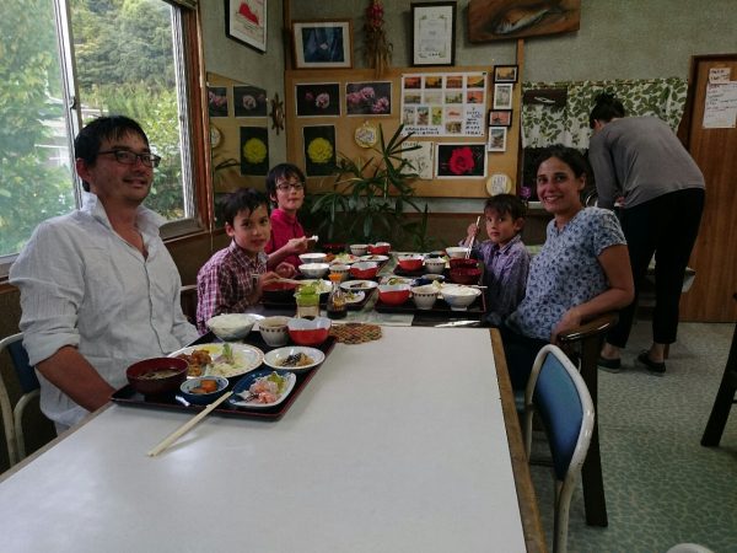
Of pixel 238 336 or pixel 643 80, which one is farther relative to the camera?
pixel 643 80

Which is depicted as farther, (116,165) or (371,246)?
(371,246)

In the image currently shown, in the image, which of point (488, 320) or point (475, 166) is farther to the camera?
point (475, 166)

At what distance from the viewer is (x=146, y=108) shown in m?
2.48

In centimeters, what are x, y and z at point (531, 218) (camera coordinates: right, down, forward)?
(123, -44, 399)

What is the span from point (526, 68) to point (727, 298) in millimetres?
2211

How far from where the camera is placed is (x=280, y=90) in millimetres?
3973

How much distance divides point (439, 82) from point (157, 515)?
12.2 ft

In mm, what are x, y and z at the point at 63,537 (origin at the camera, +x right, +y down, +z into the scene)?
(-388, 332, 674)

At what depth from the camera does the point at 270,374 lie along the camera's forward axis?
111 centimetres

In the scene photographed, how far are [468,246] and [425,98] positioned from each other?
160cm

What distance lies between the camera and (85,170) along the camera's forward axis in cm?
141

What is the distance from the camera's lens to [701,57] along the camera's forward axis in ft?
11.9

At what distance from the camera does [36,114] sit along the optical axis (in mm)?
1842

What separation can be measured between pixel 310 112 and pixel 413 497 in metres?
3.72

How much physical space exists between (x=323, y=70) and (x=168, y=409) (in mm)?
3511

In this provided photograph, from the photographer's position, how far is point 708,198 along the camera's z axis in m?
3.75

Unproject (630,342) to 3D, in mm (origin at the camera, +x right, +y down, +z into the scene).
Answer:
(1743, 437, 3525)

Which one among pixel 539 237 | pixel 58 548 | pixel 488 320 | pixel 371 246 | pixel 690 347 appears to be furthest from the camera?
pixel 539 237

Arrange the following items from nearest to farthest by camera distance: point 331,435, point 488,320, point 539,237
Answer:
point 331,435 < point 488,320 < point 539,237

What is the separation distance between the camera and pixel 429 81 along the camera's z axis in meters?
3.91

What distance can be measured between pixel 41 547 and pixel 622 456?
207 centimetres

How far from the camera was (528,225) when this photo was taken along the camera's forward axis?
158 inches
